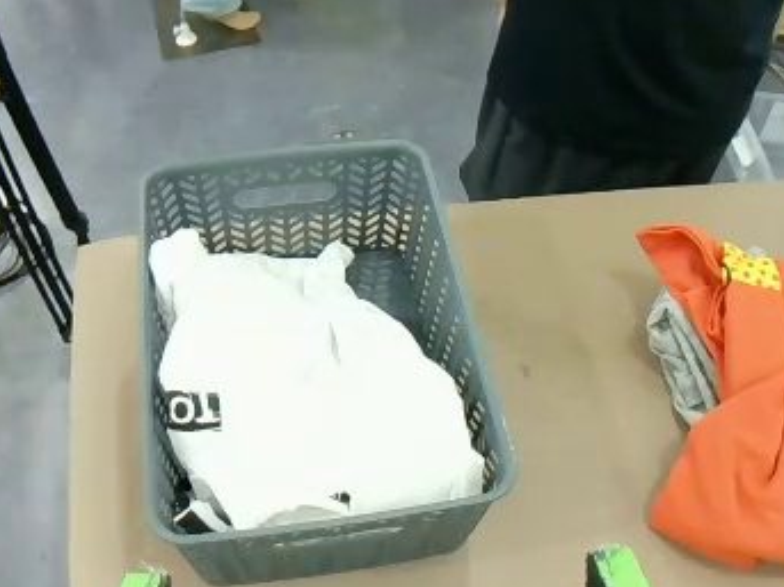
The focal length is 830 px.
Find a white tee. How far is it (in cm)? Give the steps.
Pixel: (298, 403)
Opposite edges: (157, 387), (420, 351)
Size in pixels = √((420 − 157)² + (387 − 351)²) = 265 px
Physical size ≈ 17.9 cm
Distance = focal length × physical size ÷ size in pixels = 830 × 17.9 ÷ 265 = 56.1 cm
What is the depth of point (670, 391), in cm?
67.1
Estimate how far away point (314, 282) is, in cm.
68.3
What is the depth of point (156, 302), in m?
0.568
